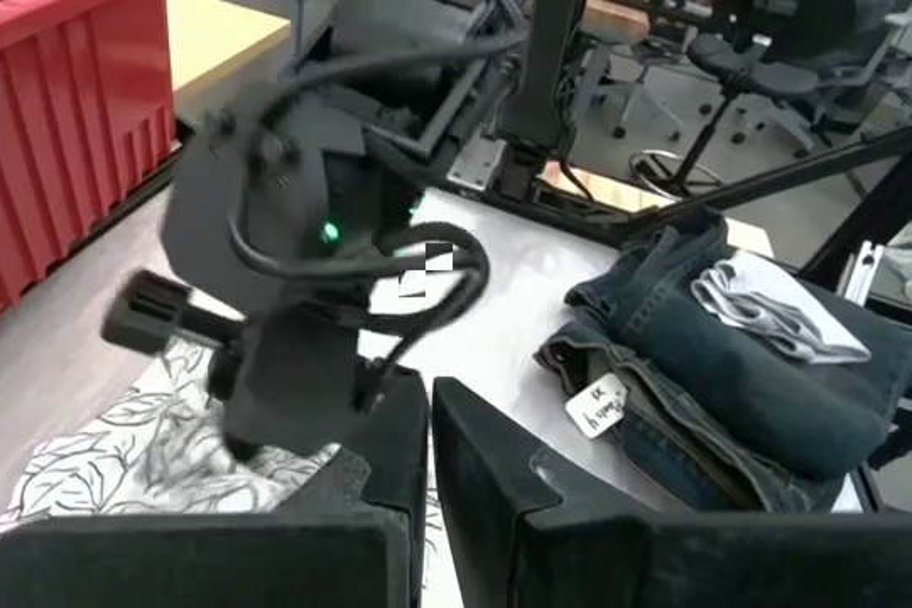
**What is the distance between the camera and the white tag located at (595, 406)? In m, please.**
0.452 meters

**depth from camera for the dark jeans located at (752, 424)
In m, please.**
0.415 meters

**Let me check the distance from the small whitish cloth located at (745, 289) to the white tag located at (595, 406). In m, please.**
0.210 meters

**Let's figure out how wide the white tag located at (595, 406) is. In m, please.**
0.034 meters

